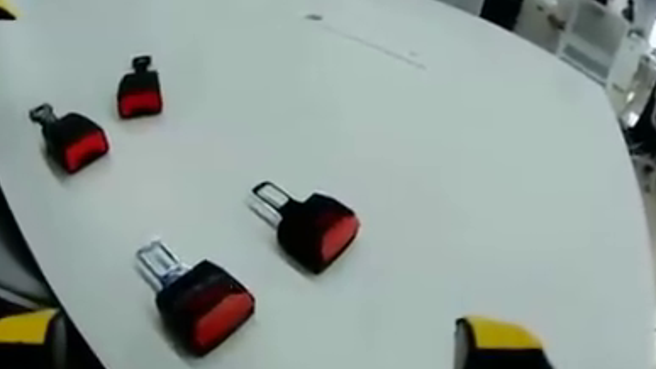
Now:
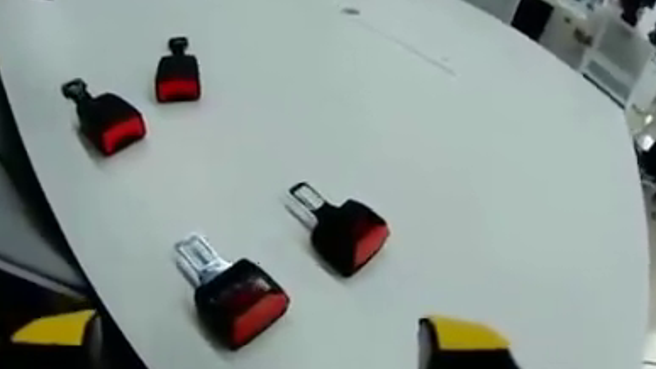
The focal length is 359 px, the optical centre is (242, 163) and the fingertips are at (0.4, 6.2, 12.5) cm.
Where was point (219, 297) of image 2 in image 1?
[181, 300]
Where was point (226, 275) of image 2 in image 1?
[187, 277]
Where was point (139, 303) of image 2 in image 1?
[103, 313]
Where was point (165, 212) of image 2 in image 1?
[127, 222]
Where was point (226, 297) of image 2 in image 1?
[187, 299]
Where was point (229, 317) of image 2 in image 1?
[192, 320]
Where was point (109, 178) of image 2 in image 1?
[73, 194]
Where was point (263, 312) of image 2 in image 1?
[227, 313]
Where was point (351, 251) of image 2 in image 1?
[318, 245]
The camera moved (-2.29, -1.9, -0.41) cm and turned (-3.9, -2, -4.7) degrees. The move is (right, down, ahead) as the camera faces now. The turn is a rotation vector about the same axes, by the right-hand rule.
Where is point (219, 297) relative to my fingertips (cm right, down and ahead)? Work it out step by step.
Match in image 1: (181, 300)
Lens distortion: too large to triangulate
Depth by eye ≈ 21.1 cm
Right of the camera ≈ -1.5 cm
Down from the camera ≈ 8.3 cm
Offset = (right, down, depth) - fingertips = (-1.5, 8.3, 21.1) - (0.4, 6.2, 12.5) = (-1.9, 2.1, 8.6) cm
Between the fingers? no
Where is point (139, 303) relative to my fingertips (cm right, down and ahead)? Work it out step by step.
Match in image 1: (103, 313)
Lens distortion: too large to triangulate
Depth by eye ≈ 23.1 cm
Right of the camera ≈ -7.2 cm
Down from the camera ≈ 9.9 cm
Offset = (right, down, depth) - fingertips = (-7.2, 9.9, 23.1) - (0.4, 6.2, 12.5) = (-7.6, 3.7, 10.6) cm
Between the fingers? no
